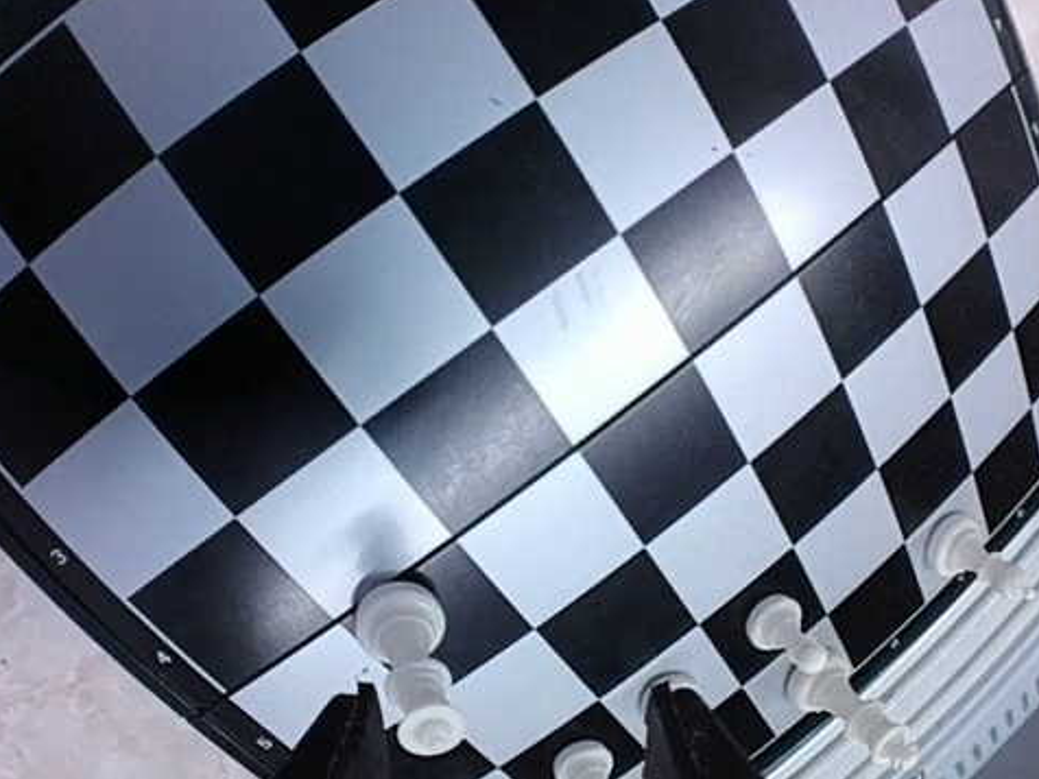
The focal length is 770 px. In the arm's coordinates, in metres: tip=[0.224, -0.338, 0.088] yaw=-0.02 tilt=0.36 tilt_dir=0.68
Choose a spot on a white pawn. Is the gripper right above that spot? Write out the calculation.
White pawn: at (411, 668)
Spot straight below the gripper: (422, 525)
Gap right in the image ≈ -0.008 m
Gap up in the image ≈ -0.023 m
Image right, in the arm's axes = (cos(yaw), sin(yaw)) = (cos(-0.02), sin(-0.02)) = (1.000, -0.020)
Image up, in the arm's axes = (-sin(yaw), cos(yaw)) = (0.020, 1.000)
Move = gap right × image right + gap up × image up = -0.008 × (1.000, -0.020) + (-0.023) × (0.020, 1.000) = (-0.008, -0.023) m
Goal = tip + move = (0.224, -0.338) + (-0.008, -0.023) = (0.216, -0.361) m
Length of the move = √((-0.008)² + (-0.023)²) = 0.024 m
Lined up (within 0.02 m)? 0.024 ≥ 0.02, so no
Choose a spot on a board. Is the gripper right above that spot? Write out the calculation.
Board: at (459, 212)
Spot straight below the gripper: (422, 525)
Gap right in the image ≈ 0.010 m
Gap up in the image ≈ 0.063 m
Image right, in the arm's axes = (cos(yaw), sin(yaw)) = (cos(-0.02), sin(-0.02)) = (1.000, -0.020)
Image up, in the arm's axes = (-sin(yaw), cos(yaw)) = (0.020, 1.000)
Move = gap right × image right + gap up × image up = 0.010 × (1.000, -0.020) + 0.063 × (0.020, 1.000) = (0.011, 0.063) m
Goal = tip + move = (0.224, -0.338) + (0.011, 0.063) = (0.235, -0.275) m
Length of the move = √(0.011² + 0.063²) = 0.064 m
Lined up (within 0.02 m)? 0.064 ≥ 0.02, so no
